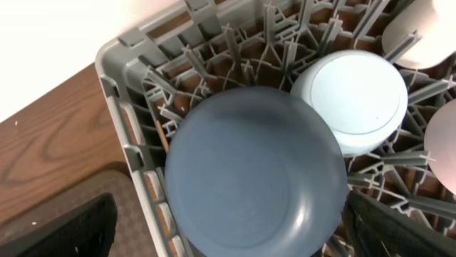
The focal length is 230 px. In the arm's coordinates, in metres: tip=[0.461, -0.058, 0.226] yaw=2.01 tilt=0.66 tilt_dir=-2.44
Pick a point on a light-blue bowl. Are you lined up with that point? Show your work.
Light-blue bowl: at (353, 96)
Where the gripper would land, going straight down: (252, 192)
Gap right in the picture ~ 0.098 m
Gap up in the picture ~ 0.090 m
Picture right, in the arm's axes = (cos(yaw), sin(yaw)) = (cos(2.01), sin(2.01)) = (-0.425, 0.905)
Picture up, in the arm's axes = (-sin(yaw), cos(yaw)) = (-0.905, -0.425)
Move = gap right * picture right + gap up * picture up = 0.098 * (-0.425, 0.905) + 0.090 * (-0.905, -0.425) = (-0.123, 0.050) m
New position = tip + move = (0.461, -0.058) + (-0.123, 0.050) = (0.338, -0.008) m
Length of the move = sqrt((-0.123)**2 + 0.050**2) = 0.133 m
Lined up (within 0.02 m)? 0.133 >= 0.02, so no
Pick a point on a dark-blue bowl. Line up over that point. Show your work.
Dark-blue bowl: at (249, 171)
Where the gripper would land, going straight down: (252, 192)
Gap right in the picture ~ -0.003 m
Gap up in the picture ~ 0.018 m
Picture right, in the arm's axes = (cos(yaw), sin(yaw)) = (cos(2.01), sin(2.01)) = (-0.425, 0.905)
Picture up, in the arm's axes = (-sin(yaw), cos(yaw)) = (-0.905, -0.425)
Move = gap right * picture right + gap up * picture up = -0.003 * (-0.425, 0.905) + 0.018 * (-0.905, -0.425) = (-0.015, -0.010) m
New position = tip + move = (0.461, -0.058) + (-0.015, -0.010) = (0.446, -0.068) m
Length of the move = sqrt((-0.015)**2 + (-0.010)**2) = 0.018 m
Lined up before moving (within 0.02 m)? 0.018 < 0.02, so yes
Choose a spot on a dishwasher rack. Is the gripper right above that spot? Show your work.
Dishwasher rack: at (117, 71)
Where the gripper would land, going straight down: (252, 192)
Gap right in the picture ~ -0.182 m
Gap up in the picture ~ 0.149 m
Picture right, in the arm's axes = (cos(yaw), sin(yaw)) = (cos(2.01), sin(2.01)) = (-0.425, 0.905)
Picture up, in the arm's axes = (-sin(yaw), cos(yaw)) = (-0.905, -0.425)
Move = gap right * picture right + gap up * picture up = -0.182 * (-0.425, 0.905) + 0.149 * (-0.905, -0.425) = (-0.057, -0.228) m
New position = tip + move = (0.461, -0.058) + (-0.057, -0.228) = (0.404, -0.286) m
Length of the move = sqrt((-0.057)**2 + (-0.228)**2) = 0.235 m
Lined up (within 0.02 m)? 0.235 >= 0.02, so no
